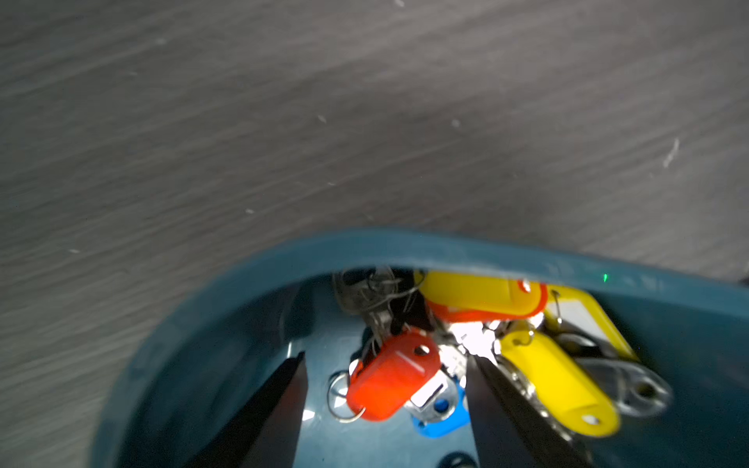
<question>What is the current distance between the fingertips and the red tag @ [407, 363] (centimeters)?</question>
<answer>1.0 cm</answer>
